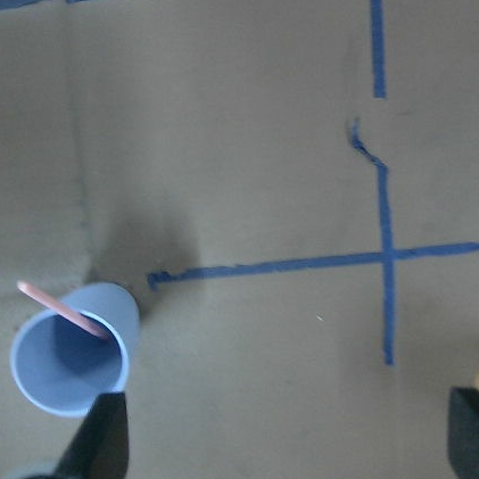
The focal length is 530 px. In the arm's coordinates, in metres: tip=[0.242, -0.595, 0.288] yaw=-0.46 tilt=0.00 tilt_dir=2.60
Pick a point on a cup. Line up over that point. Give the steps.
Cup: pixel (63, 365)
Going straight down, the gripper lands at: (262, 248)
Error right in the image ≈ -0.155 m
Error up in the image ≈ -0.079 m
Image right, in the arm's axes = (cos(yaw), sin(yaw)) = (cos(-0.46), sin(-0.46)) = (0.896, -0.444)
Image up, in the arm's axes = (-sin(yaw), cos(yaw)) = (0.444, 0.896)
Move = error right × image right + error up × image up = -0.155 × (0.896, -0.444) + (-0.079) × (0.444, 0.896) = (-0.174, -0.002) m
Target = tip + move = (0.242, -0.595) + (-0.174, -0.002) = (0.068, -0.597) m
Distance to move = √((-0.174)² + (-0.002)²) = 0.174 m
Lined up to begin with (within 0.02 m)? 0.174 ≥ 0.02, so no
